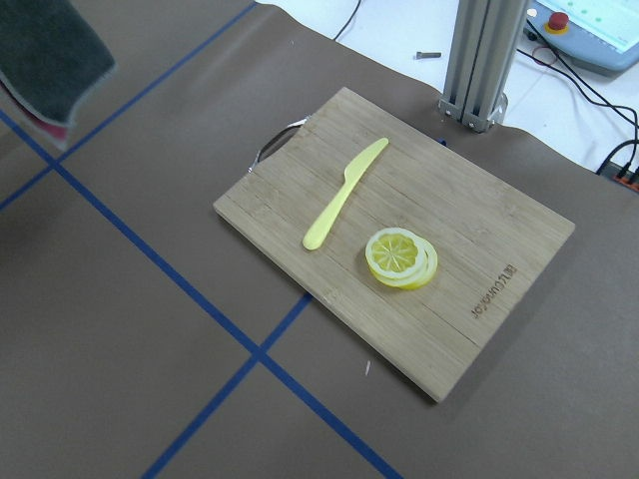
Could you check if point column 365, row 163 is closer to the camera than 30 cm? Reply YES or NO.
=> NO
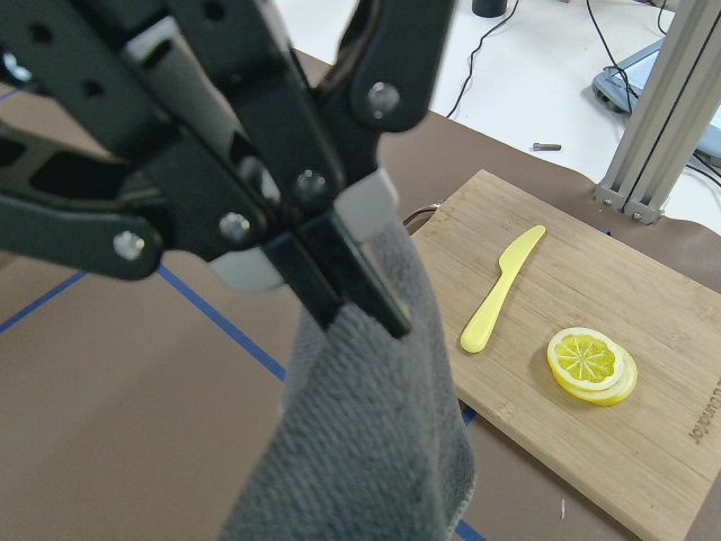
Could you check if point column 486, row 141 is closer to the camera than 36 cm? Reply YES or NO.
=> NO
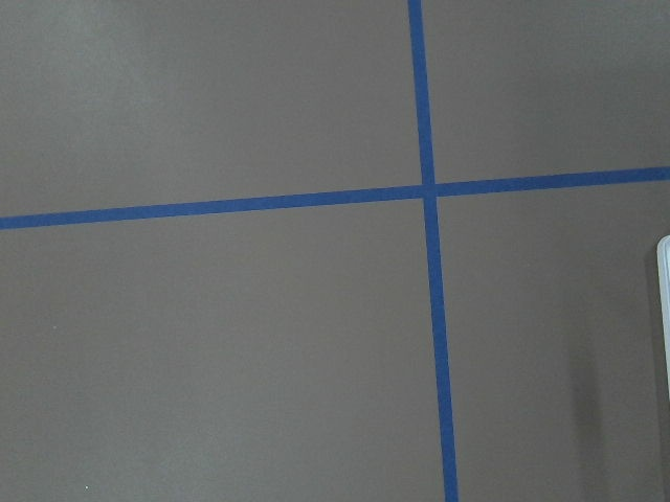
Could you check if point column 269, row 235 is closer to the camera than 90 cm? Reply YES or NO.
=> YES
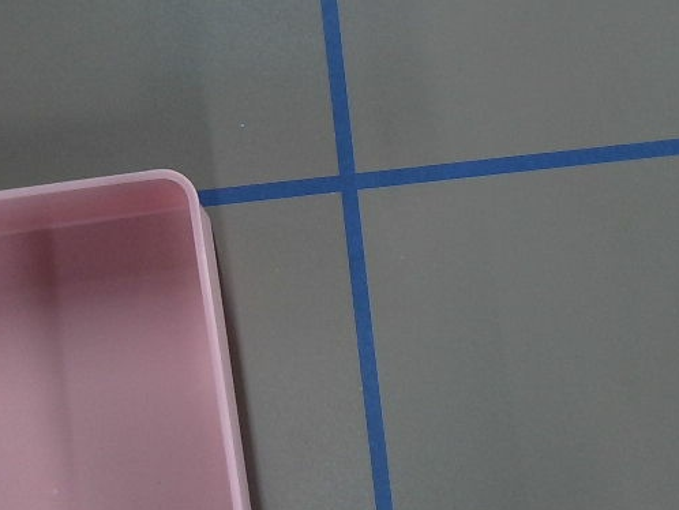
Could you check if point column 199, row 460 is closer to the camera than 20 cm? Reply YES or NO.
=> NO
